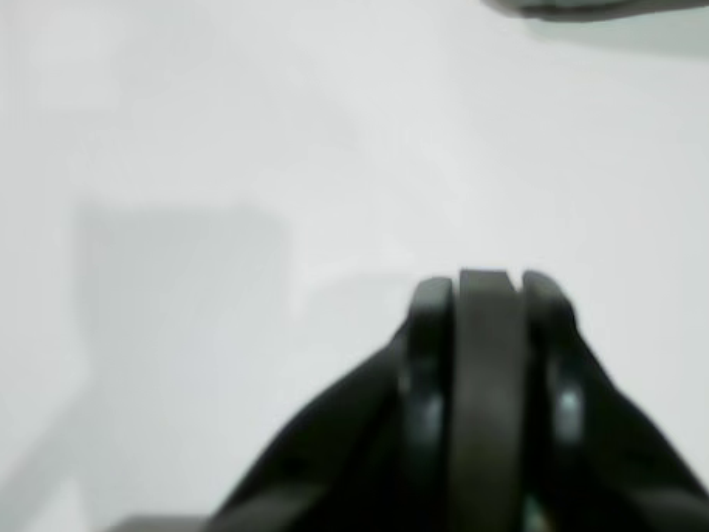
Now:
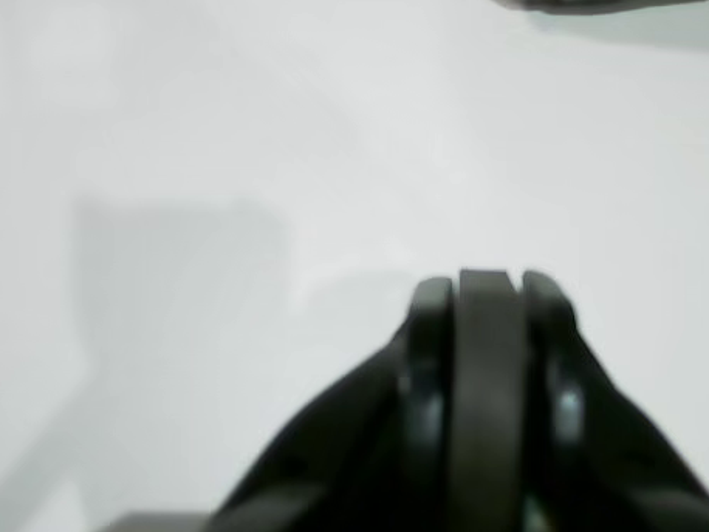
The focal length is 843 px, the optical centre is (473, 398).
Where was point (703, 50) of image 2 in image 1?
[699, 54]
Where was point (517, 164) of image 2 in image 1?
[515, 168]
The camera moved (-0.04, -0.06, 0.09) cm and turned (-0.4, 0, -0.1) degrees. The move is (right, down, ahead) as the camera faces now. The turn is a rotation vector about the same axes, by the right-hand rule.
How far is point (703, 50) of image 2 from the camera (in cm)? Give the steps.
In image 1: (699, 54)
Lens distortion: small
Corrected for the turn = (699, 54) rotated by (0.4, 0, 0.1) degrees = (700, 48)
Parallax in x = 700 - 703 = -3 px, too small to triangulate
Depth by eye: about 18.6 cm
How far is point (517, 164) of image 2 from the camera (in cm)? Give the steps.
In image 1: (515, 168)
Lens distortion: small
Corrected for the turn = (515, 168) rotated by (0.4, 0, 0.1) degrees = (515, 162)
Parallax in x = 515 - 517 = -2 px, too small to triangulate
Depth by eye: about 17.0 cm
